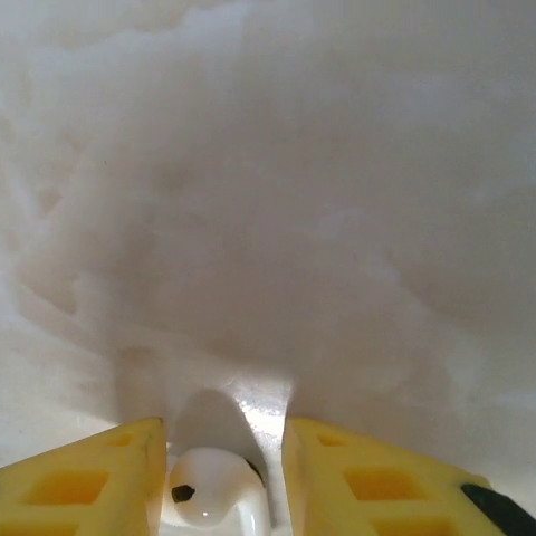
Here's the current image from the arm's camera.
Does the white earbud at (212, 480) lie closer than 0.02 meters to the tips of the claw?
yes
